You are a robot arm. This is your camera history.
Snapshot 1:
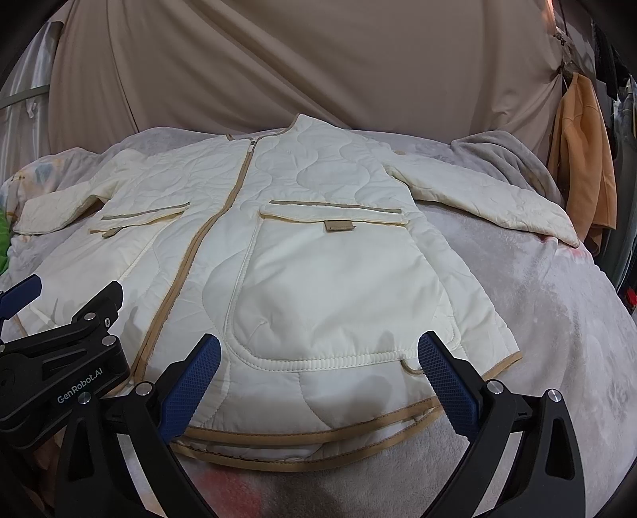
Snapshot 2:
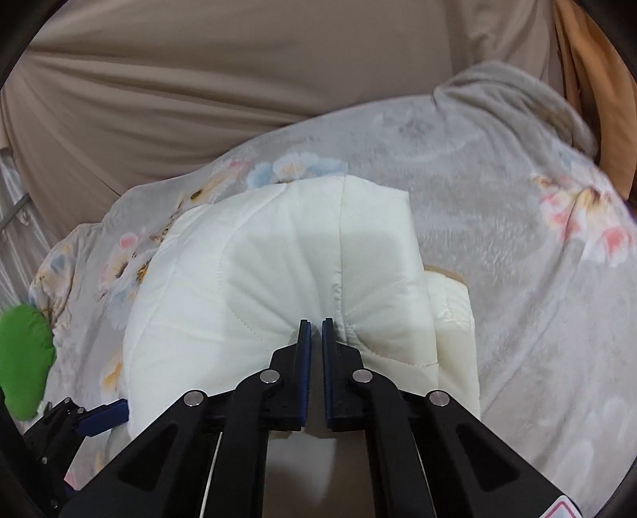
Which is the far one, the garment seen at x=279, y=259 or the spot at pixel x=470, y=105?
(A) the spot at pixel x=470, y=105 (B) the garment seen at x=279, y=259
(A)

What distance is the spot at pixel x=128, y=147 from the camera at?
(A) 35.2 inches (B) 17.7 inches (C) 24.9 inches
(B)

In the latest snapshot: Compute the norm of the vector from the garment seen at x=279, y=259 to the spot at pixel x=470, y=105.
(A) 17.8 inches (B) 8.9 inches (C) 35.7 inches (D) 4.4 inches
(A)

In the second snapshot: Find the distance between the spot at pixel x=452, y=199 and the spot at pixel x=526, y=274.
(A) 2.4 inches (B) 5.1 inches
(B)

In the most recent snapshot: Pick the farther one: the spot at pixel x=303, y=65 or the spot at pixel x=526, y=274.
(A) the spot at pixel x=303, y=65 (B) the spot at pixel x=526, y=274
(A)

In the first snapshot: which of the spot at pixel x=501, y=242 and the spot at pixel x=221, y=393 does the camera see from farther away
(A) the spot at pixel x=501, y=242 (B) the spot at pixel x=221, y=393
(A)

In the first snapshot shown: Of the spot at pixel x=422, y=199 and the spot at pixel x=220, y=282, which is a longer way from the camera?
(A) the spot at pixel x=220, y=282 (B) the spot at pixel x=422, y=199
(B)

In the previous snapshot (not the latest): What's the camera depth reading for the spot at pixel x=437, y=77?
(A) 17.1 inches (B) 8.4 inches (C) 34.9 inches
(A)

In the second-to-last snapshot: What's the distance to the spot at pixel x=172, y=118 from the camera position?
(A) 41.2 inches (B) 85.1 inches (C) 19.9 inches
(C)

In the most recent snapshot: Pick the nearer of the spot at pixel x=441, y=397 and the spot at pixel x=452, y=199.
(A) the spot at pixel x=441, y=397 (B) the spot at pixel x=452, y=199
(A)

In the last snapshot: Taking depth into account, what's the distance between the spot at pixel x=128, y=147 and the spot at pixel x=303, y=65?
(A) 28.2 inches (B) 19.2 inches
(B)

